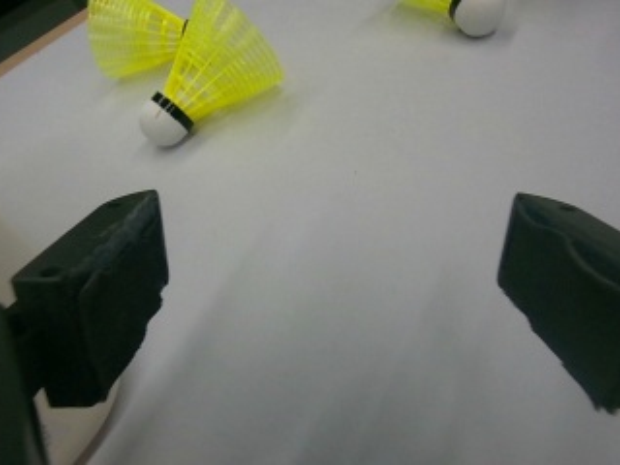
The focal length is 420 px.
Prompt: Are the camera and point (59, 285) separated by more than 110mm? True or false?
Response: false

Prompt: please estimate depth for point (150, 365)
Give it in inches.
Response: 6.1

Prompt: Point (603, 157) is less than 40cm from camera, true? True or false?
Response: true

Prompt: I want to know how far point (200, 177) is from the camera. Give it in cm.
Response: 21.9

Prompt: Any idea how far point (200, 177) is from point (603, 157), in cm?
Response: 18.4

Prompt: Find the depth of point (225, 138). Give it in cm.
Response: 23.7

